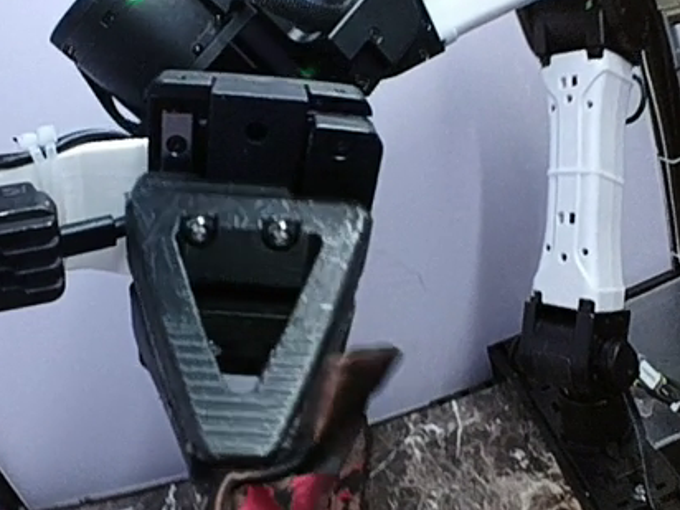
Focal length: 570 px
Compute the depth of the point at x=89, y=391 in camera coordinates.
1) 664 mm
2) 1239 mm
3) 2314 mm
1

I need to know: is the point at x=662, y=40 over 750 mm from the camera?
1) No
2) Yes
1

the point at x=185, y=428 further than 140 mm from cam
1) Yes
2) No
2

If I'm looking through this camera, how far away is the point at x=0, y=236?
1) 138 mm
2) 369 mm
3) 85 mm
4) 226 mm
1

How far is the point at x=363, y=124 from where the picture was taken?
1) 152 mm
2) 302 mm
1

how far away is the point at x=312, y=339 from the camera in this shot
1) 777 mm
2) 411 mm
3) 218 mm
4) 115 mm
4

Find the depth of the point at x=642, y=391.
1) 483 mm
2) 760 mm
1

